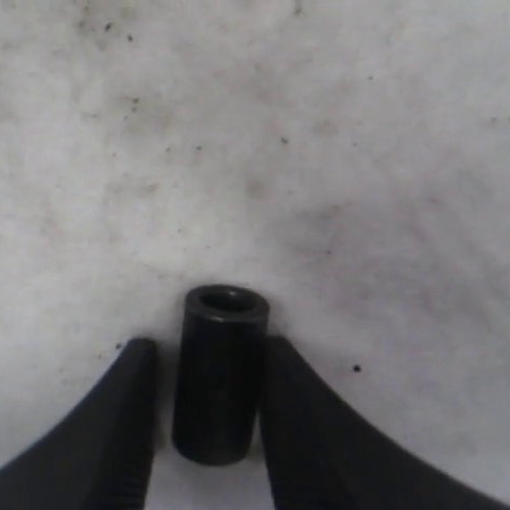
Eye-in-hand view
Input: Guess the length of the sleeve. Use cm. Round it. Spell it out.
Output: four centimetres
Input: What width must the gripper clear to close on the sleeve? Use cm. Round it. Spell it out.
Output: two centimetres
